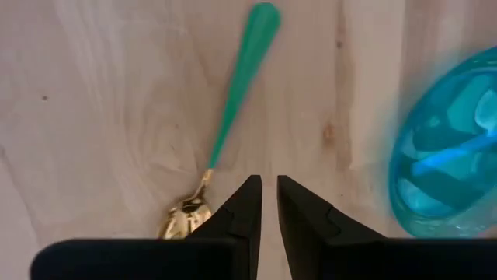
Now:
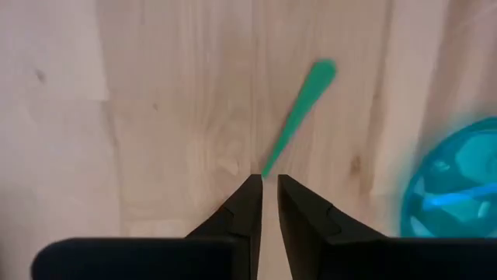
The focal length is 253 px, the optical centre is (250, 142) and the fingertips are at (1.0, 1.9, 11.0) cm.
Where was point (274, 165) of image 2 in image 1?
[223, 149]
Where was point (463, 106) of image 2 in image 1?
[447, 43]
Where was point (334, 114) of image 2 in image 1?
[289, 75]
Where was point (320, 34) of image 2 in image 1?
out of view
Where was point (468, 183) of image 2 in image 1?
[464, 136]
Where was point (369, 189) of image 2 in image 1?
[348, 162]
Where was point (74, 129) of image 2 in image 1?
out of view
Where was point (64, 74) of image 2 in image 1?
out of view
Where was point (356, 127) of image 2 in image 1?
[321, 88]
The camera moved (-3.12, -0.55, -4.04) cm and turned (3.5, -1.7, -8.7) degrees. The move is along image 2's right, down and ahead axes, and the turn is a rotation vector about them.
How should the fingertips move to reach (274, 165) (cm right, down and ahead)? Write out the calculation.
Match in image 1: (223, 149)
Lens distortion: small
With the camera's turn undone = (223, 149) rotated by (-3.5, 1.7, 8.7) degrees = (229, 161)
Shift in x = 229 - 274 = -45 px
Pixels from centre = 229 - 250 = -21 px
Depth = (focal length · move right - pixels from centre · move ahead) / shift = (253 · (-3.12) - (-21) · (-4.04)) / (-45) = (-789.36 - 84.84) / (-45) = -874.2 / (-45) = 19.4 cm
Right of the camera = (x - centre x) · depth / focal length = (274 - 250) · 19.4 / 253 = 1.8 cm
Down from the camera = (y - centre y) · depth / focal length = (165 - 142) · 19.4 / 253 = 1.8 cm
Offset = (right, down, depth) - fingertips = (1.8, 1.8, 19.4) - (1.0, 1.9, 11.0) = (0.8, -0.1, 8.4) cm
Between the fingers? no
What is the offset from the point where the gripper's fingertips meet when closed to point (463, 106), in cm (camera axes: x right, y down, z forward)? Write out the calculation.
Match in image 1: (447, 43)
Lens distortion: small, but the point shifts too little to triangulate reliably
Depth ≈ 21.0 cm
Right of the camera ≈ 18.0 cm
Down from the camera ≈ -3.0 cm
Offset = (right, down, depth) - fingertips = (18.0, -3.0, 21.0) - (1.0, 1.9, 11.0) = (17.0, -4.9, 10.0) cm
Between the fingers? no
